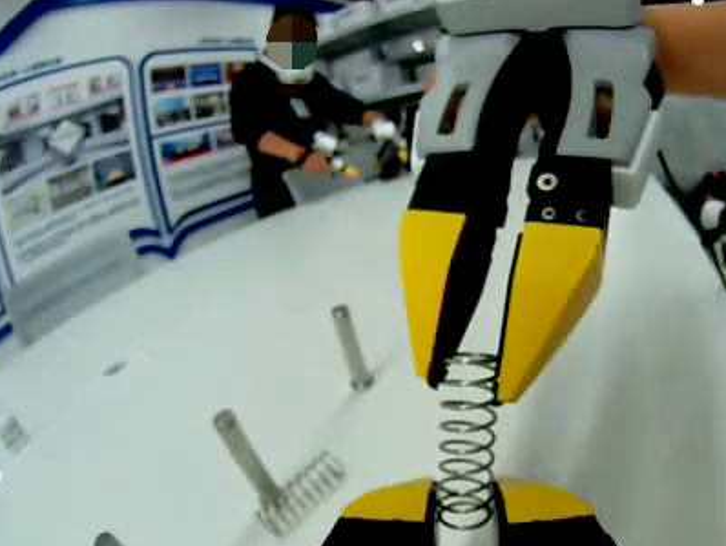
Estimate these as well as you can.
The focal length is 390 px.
Please estimate how far the spot at pixel (343, 81) lies from the spot at pixel (613, 123). Use inches.

~123.1 inches

Estimate the camera's range to the spot at pixel (613, 123). Use inches.

~3.4 inches

The spot at pixel (566, 30): less than 2 inches from camera?

Nope

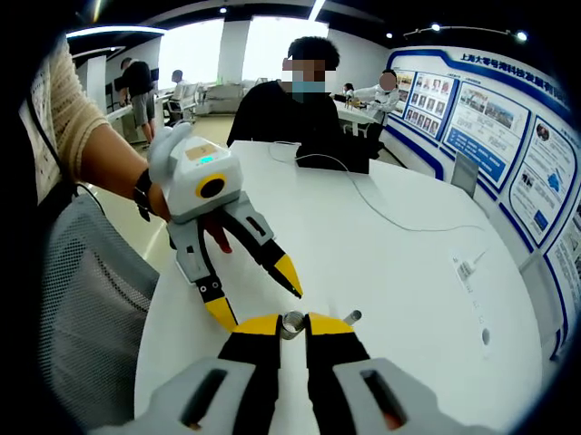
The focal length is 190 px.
Please estimate how far the spot at pixel (236, 186) lies from the spot at pixel (225, 73). Use inches.

~178.1 inches

Estimate the camera's range to the spot at pixel (206, 159). Use inches.

~5.1 inches

The spot at pixel (189, 220): less than 5 inches from camera?

Nope

